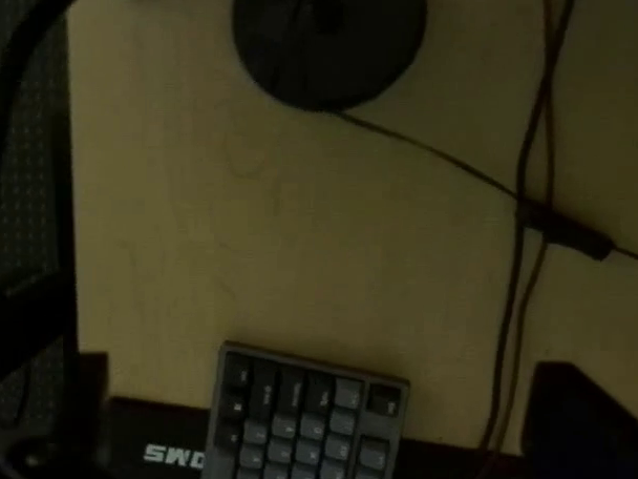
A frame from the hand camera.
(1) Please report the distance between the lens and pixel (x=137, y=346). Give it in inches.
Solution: That's 22.2 inches.
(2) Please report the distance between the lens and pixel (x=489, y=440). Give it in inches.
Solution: That's 21.9 inches.
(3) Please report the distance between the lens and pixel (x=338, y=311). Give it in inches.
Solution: That's 21.7 inches.
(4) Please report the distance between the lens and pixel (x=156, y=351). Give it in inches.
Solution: That's 22.2 inches.
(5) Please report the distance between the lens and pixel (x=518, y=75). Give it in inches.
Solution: That's 20.6 inches.
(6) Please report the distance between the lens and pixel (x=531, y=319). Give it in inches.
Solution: That's 21.5 inches.
